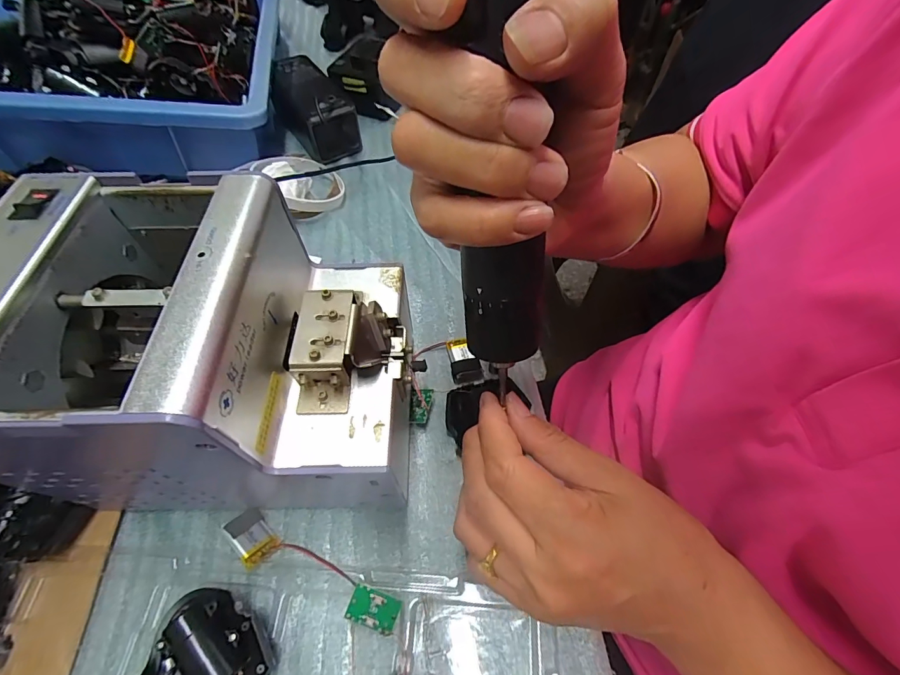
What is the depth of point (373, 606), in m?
0.215
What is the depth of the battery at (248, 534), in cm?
24.0
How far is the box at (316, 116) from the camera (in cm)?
43.8
